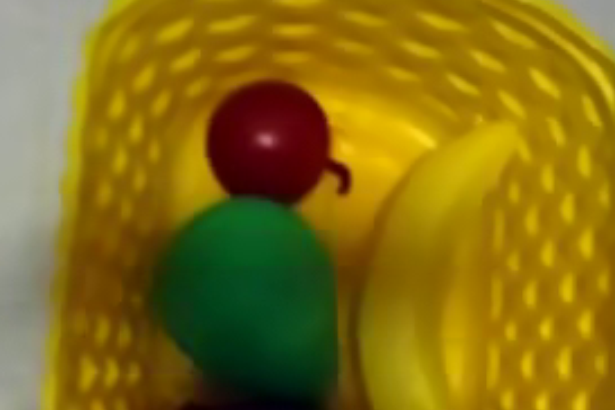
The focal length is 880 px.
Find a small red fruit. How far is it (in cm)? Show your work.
Position in the image: (271, 131)
Edges: (211, 167), (327, 128)
Size in the image = √((327 − 211)² + (167 − 128)²) = 122 px
Real size ≈ 4.6 cm
Depth = focal length × real size ÷ size in the image = 880 × 4.6 ÷ 122 = 33.2 cm
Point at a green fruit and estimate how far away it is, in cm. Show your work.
Position in the image: (244, 282)
Edges: (244, 199), (244, 395)
Size in the image = 395 − 199 = 196 px
Real size ≈ 6.9 cm
Depth = focal length × real size ÷ size in the image = 880 × 6.9 ÷ 196 = 31.0 cm
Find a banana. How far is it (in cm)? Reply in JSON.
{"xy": [429, 221], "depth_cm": 35.1}
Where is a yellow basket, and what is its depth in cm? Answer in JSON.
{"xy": [429, 48], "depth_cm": 31.6}
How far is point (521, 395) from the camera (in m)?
0.33
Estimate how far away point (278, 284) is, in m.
0.29
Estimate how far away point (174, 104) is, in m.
0.30
